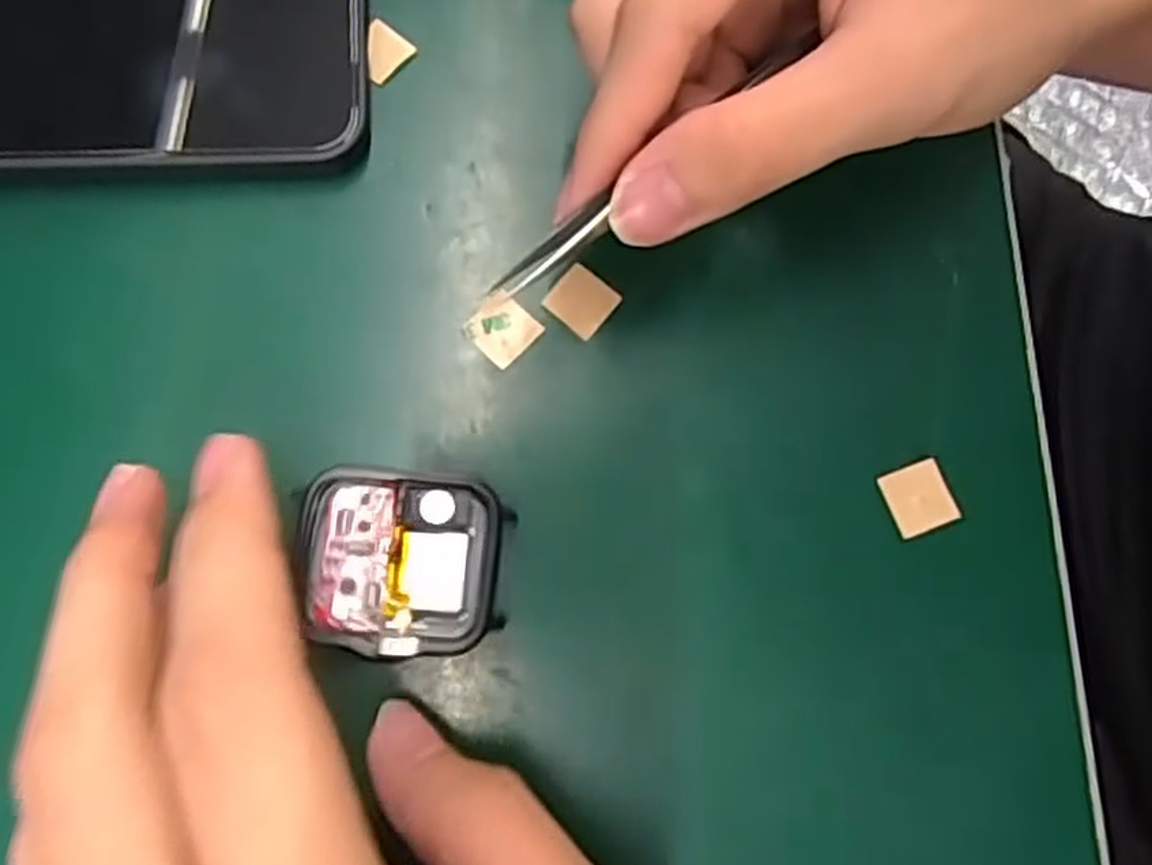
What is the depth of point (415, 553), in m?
0.191
